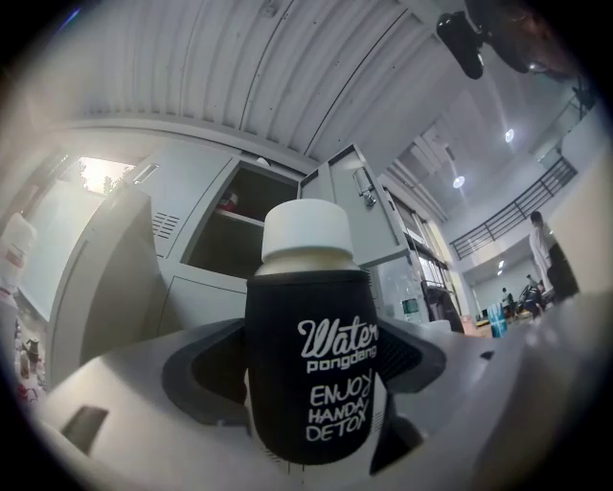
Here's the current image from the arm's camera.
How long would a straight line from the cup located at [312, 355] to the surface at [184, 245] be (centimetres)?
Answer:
The Euclidean distance from the cup located at [312, 355] to the surface at [184, 245] measures 33.2 centimetres.
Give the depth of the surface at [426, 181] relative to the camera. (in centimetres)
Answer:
The z-distance from the camera to the surface at [426, 181] is 230.8 centimetres.
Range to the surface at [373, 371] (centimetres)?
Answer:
The surface at [373, 371] appears at a camera distance of 8.0 centimetres.
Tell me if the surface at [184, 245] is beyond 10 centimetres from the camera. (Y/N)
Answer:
Y
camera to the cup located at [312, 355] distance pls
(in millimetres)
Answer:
The cup located at [312, 355] has a depth from the camera of 71 millimetres.
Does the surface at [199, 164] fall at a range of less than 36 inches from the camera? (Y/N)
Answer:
Y
